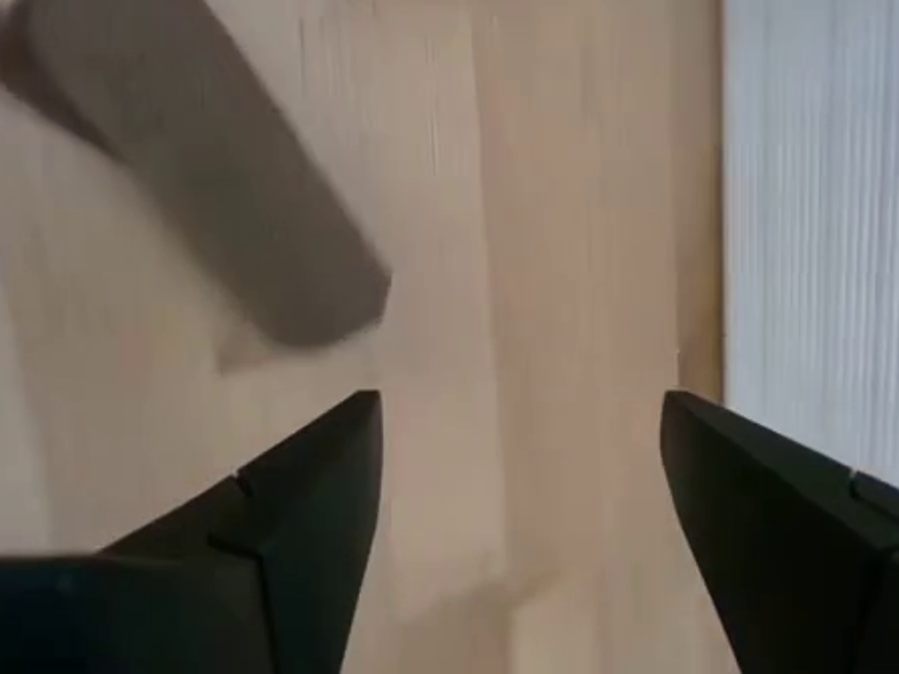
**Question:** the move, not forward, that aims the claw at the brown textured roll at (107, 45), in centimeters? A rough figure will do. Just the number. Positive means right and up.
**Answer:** [-10, 6]

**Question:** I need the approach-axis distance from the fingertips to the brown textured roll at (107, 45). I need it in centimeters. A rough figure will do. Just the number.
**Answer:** 8

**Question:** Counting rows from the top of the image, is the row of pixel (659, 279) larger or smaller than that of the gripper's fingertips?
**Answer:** smaller

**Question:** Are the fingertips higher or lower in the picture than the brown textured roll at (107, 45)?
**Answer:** lower

